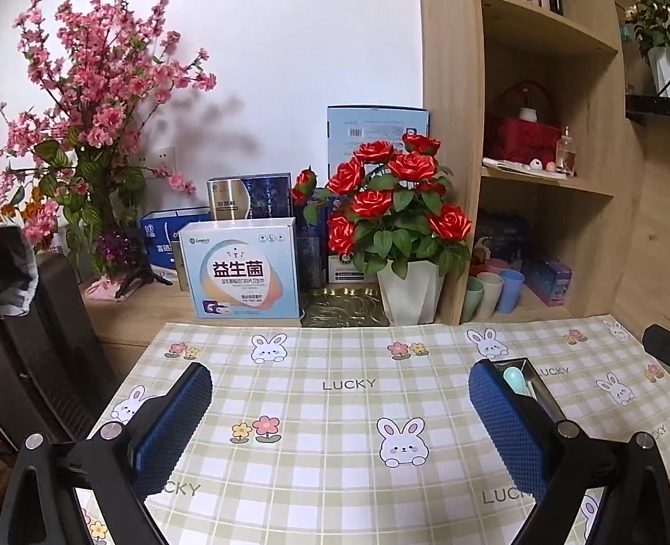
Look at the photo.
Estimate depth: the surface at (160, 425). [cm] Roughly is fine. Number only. 7
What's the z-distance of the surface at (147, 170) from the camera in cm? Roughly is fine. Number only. 84
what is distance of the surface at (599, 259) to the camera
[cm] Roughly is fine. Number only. 62
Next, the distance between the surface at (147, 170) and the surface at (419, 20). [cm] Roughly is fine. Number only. 94
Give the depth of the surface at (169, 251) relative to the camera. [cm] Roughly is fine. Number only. 90
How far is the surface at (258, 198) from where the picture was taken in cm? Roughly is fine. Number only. 76
